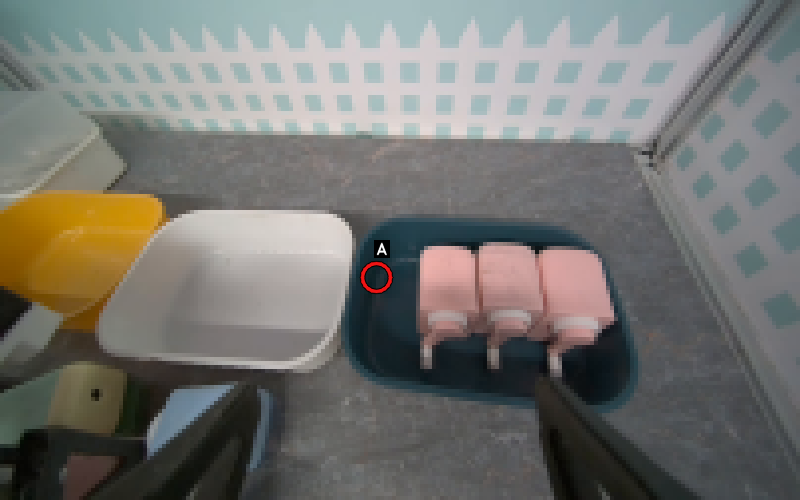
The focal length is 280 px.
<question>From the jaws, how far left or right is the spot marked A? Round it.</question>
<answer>Left: 1 inch.</answer>
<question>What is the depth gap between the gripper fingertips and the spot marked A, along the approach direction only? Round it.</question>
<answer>9 inches.</answer>
